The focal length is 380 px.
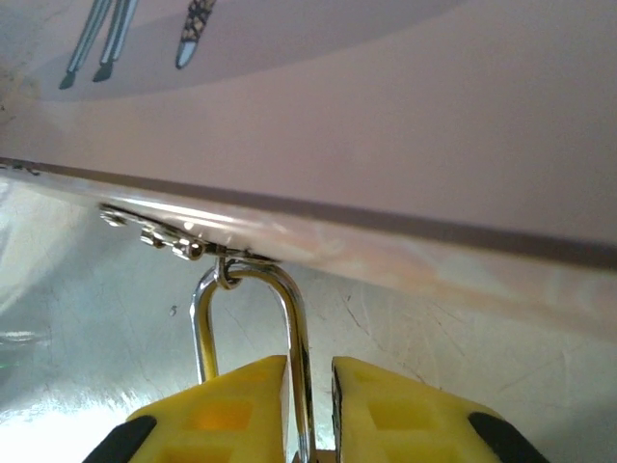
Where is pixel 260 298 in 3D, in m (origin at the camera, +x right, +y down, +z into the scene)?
(-0.016, 0.025, 0.142)

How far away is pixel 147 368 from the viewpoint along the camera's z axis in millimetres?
169

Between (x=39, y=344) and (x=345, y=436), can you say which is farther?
(x=39, y=344)

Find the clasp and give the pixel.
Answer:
[159,236]

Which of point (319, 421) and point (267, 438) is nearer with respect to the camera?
point (267, 438)

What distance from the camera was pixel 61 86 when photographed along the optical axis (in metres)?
0.074

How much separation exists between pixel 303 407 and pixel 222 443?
3.2 cm

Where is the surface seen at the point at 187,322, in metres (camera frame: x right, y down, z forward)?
(-0.050, 0.038, 0.161)

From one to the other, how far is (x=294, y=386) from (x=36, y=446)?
205mm

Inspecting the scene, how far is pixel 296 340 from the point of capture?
0.080 m

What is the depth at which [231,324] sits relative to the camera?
0.147 meters

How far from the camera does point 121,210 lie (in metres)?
0.060

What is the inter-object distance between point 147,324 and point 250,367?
4.41 inches

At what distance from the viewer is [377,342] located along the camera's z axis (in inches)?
4.44

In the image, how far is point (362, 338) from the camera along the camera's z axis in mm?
116

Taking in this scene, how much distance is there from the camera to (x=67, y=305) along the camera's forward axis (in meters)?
0.223

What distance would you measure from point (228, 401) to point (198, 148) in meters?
0.050

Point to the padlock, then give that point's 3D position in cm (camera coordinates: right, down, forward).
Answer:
(297, 329), at (-0.1, 2.0, 7.9)

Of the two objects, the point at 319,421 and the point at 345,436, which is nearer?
the point at 345,436
